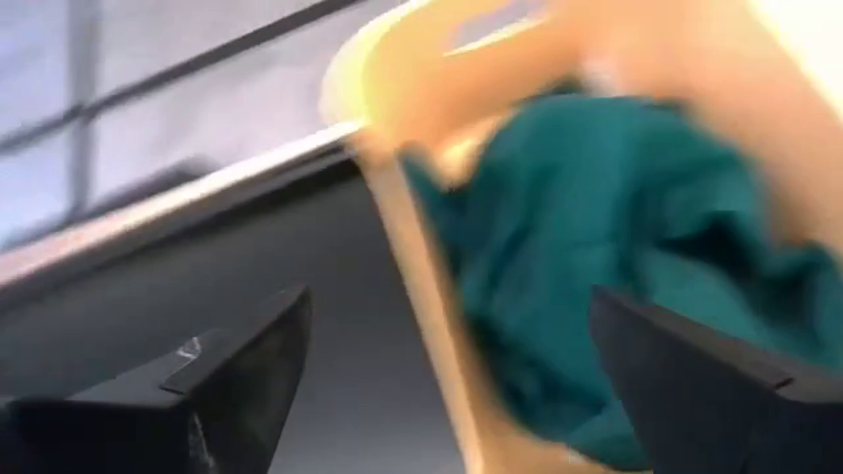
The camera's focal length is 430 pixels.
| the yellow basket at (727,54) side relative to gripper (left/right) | Right. |
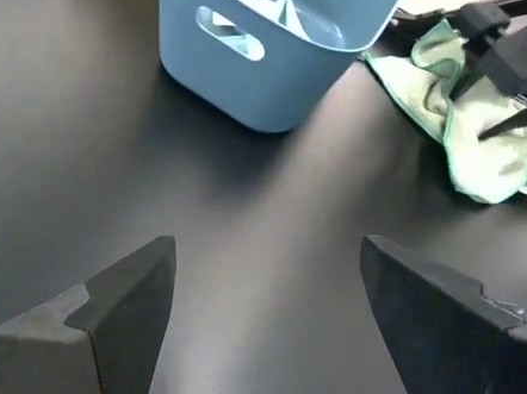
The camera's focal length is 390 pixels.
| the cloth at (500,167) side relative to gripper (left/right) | Right. |
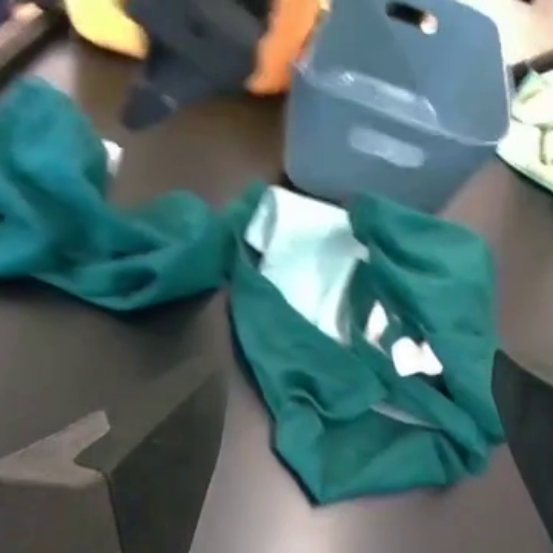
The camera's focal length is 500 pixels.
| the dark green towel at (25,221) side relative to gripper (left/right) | Left. |
